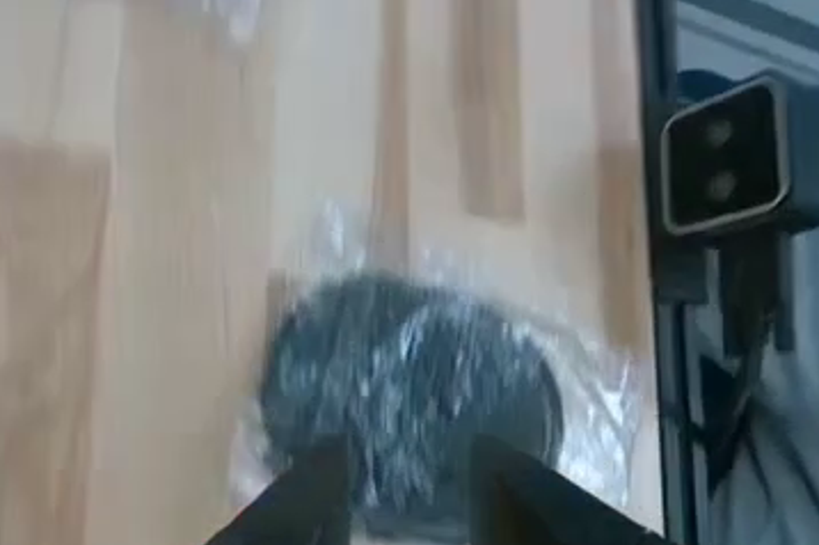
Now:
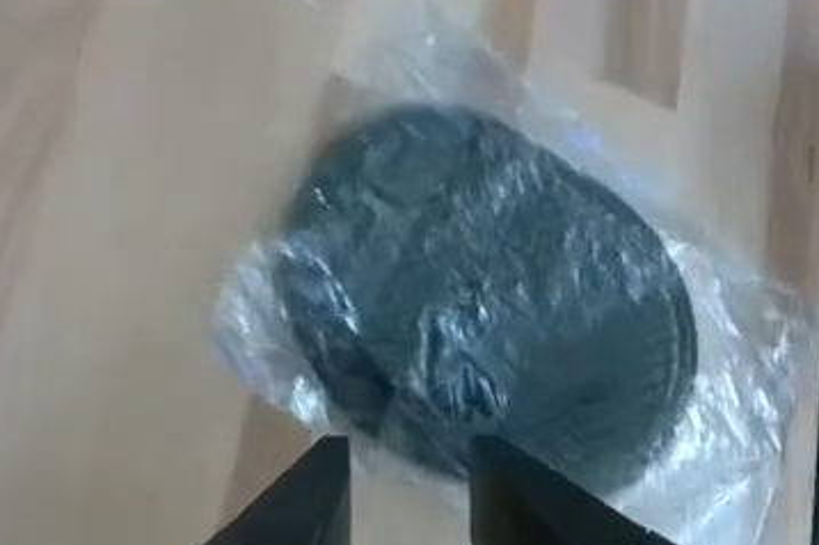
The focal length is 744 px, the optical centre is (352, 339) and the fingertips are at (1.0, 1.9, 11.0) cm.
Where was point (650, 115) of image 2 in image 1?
[506, 235]
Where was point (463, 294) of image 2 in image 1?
[392, 421]
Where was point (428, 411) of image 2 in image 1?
[381, 513]
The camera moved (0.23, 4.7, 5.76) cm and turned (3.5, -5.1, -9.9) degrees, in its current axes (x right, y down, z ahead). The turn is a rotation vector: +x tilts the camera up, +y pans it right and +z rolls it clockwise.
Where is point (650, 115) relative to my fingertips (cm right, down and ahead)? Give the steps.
Same point in image 1: (506, 235)
Lens distortion: small
Corrected for the turn = (506, 235) rotated by (-3.5, 5.1, 9.9) degrees = (587, 313)
Parallax in y = 313 - 115 = 198 px
Pixels from centre = 313 - 339 = -26 px
Depth = (focal length * move down - pixels from centre * move ahead) / parallax = (744 * 4.7 - (-26) * 5.76) / 198 = (3496.8 - (-149.76)) / 198 = 3646.56 / 198 = 18.4 cm
Right of the camera = (x - centre x) * depth / focal length = (650 - 352) * 18.4 / 744 = 7.4 cm
Down from the camera = (y - centre y) * depth / focal length = (115 - 339) * 18.4 / 744 = -5.5 cm
From the fingertips = (right, down, depth) - fingertips = (7.4, -5.5, 18.4) - (1.0, 1.9, 11.0) = (6.4, -7.4, 7.4) cm
Between the fingers? no
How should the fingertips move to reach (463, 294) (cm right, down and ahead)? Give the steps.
Same point in image 1: (392, 421)
Lens distortion: small
Corrected for the turn = (392, 421) rotated by (-3.5, 5.1, 9.9) degrees = (440, 480)
Parallax in y = 480 - 294 = 186 px
Pixels from centre = 480 - 339 = 141 px
Depth = (focal length * move down - pixels from centre * move ahead) / parallax = (744 * 4.7 - 141 * 5.76) / 186 = (3496.8 - 812.16) / 186 = 2684.64 / 186 = 14.4 cm
Right of the camera = (x - centre x) * depth / focal length = (463 - 352) * 14.4 / 744 = 2.1 cm
Down from the camera = (y - centre y) * depth / focal length = (294 - 339) * 14.4 / 744 = -0.9 cm
From the fingertips = (right, down, depth) - fingertips = (2.1, -0.9, 14.4) - (1.0, 1.9, 11.0) = (1.1, -2.8, 3.4) cm
Between the fingers? no
